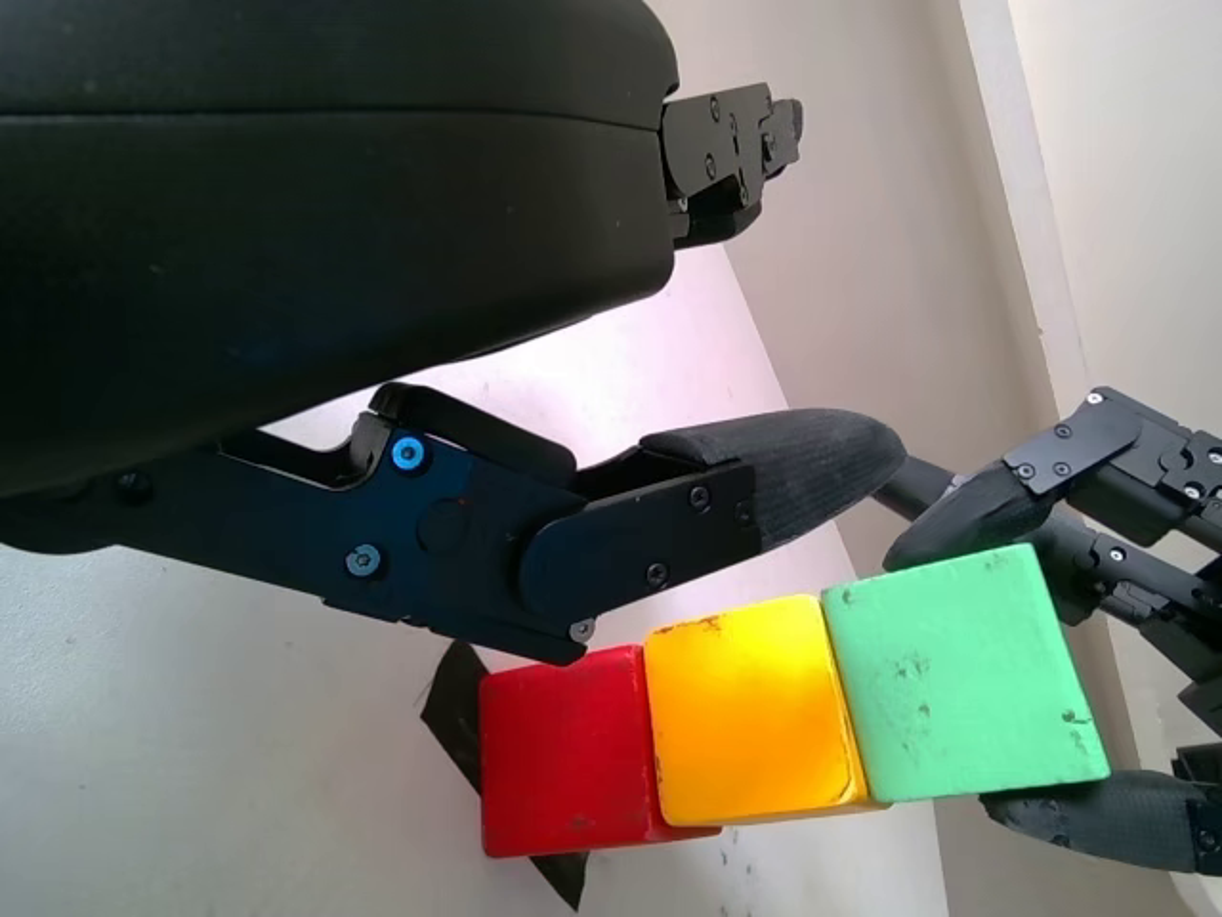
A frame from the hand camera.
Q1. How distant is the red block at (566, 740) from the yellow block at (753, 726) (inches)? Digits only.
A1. 1.8

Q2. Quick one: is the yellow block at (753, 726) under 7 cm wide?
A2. Yep

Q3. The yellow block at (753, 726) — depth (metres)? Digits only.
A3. 0.165

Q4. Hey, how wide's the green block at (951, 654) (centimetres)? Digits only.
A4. 4.4

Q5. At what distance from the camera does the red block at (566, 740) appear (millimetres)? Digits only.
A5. 182

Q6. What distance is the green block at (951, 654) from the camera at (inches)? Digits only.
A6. 6.2

